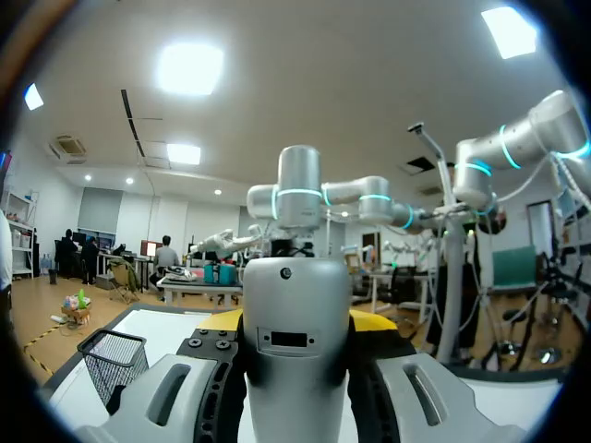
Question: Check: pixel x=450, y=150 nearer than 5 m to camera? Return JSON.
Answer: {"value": true}

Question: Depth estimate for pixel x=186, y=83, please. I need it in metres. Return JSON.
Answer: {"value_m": 1.302}

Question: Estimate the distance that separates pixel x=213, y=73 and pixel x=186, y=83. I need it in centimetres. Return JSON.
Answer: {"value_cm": 31.8}

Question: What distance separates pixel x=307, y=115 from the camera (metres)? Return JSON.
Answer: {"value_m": 2.071}

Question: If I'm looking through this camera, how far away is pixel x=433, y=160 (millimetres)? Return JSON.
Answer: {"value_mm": 2616}

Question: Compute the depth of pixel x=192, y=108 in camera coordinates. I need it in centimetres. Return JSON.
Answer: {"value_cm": 176.9}

